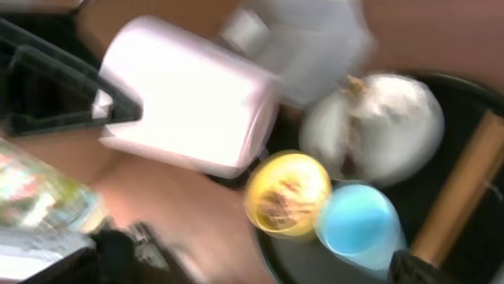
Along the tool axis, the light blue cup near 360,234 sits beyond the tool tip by 7.6 in.
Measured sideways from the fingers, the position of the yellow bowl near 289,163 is 2.7 in right.
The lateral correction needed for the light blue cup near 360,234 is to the right.
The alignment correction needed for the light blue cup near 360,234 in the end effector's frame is 4.7 in right and 5.8 in down.
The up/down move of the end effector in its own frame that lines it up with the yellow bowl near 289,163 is 6.3 in down.
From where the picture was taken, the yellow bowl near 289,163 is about 19.6 in away.
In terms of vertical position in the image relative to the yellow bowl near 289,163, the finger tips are further down.
